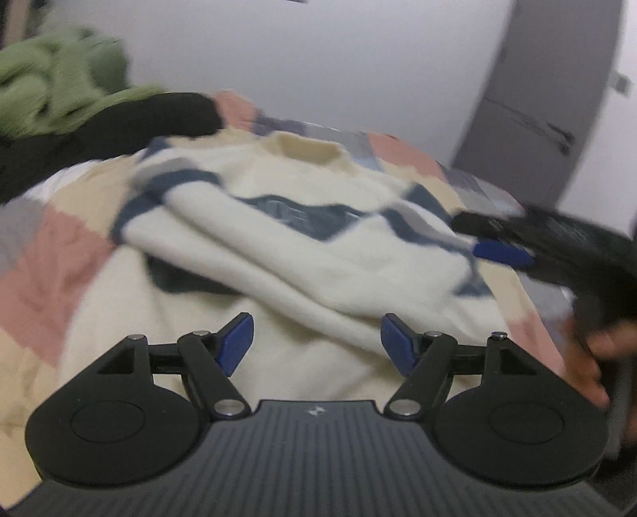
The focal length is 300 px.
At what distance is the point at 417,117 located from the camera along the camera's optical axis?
164.6 cm

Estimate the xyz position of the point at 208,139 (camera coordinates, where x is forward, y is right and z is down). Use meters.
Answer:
(0.559, -0.235, -0.234)

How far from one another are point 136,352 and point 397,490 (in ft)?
0.27

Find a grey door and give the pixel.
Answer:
[557,100]

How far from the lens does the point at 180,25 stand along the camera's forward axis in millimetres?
1155

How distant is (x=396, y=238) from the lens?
397mm

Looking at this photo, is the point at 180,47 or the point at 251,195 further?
the point at 180,47

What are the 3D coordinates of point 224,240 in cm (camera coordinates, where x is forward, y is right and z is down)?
(24.9, -8.4, -1.0)

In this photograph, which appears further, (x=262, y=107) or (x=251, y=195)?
(x=262, y=107)

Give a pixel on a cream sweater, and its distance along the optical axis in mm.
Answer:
(303, 247), 255 mm

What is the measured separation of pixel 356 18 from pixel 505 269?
5.094ft

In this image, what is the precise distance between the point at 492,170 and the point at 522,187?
267mm

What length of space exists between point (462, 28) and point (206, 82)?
1.56m

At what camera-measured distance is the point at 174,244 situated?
0.23 metres

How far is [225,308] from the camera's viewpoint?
9.23 inches

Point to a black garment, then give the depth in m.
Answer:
(120, 131), 0.407 m

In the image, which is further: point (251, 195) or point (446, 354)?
point (251, 195)

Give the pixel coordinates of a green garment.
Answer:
(60,84)

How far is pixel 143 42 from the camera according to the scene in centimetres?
115.8

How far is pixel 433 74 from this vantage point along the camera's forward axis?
1477 mm

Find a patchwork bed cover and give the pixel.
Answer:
[52, 255]

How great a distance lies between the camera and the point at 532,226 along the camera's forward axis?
15.1 centimetres
